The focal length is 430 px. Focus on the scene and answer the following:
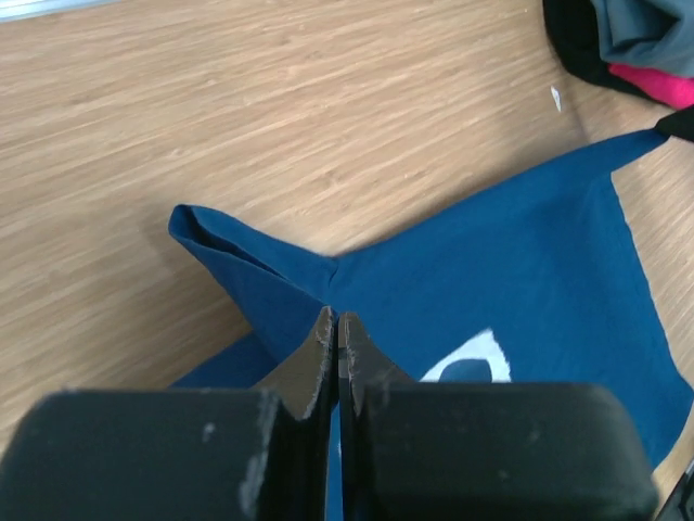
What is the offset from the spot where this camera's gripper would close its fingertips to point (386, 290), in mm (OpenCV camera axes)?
(35, 4, 204)

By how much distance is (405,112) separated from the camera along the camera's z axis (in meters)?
0.378

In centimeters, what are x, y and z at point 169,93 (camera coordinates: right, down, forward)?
(-12.0, -11.4, 28.5)

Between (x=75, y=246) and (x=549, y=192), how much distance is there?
1.364 ft

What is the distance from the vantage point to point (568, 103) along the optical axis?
0.490 m

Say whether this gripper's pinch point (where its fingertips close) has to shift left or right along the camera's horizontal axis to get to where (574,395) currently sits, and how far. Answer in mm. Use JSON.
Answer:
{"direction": "right", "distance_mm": 21}

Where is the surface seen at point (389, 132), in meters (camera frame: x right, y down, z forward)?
(0.036, -0.112, 0.369)

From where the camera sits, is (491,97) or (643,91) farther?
(643,91)

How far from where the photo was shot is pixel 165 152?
0.925 feet

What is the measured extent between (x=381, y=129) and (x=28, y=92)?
9.70 inches

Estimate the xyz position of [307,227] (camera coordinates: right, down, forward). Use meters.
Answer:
(-0.031, -0.027, 0.327)

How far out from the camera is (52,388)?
0.803ft

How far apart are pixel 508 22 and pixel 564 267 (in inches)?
10.64

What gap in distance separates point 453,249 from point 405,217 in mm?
58

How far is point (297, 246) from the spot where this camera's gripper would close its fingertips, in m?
0.171

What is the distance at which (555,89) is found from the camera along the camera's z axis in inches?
18.89

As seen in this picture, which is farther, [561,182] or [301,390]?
[561,182]

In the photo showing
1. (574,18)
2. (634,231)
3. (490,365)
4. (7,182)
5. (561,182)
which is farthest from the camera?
(634,231)

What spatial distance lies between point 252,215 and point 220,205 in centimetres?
2.3

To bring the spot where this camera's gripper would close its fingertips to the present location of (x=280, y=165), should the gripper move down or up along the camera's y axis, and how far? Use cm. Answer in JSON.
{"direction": "up", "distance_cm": 9.1}

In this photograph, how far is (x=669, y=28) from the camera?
1.360 feet

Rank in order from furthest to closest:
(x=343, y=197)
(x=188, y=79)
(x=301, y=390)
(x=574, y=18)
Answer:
(x=574, y=18), (x=343, y=197), (x=188, y=79), (x=301, y=390)

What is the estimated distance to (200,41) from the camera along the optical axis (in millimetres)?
297

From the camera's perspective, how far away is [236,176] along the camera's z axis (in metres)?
0.304

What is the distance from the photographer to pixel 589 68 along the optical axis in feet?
1.597

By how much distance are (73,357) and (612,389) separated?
0.536m
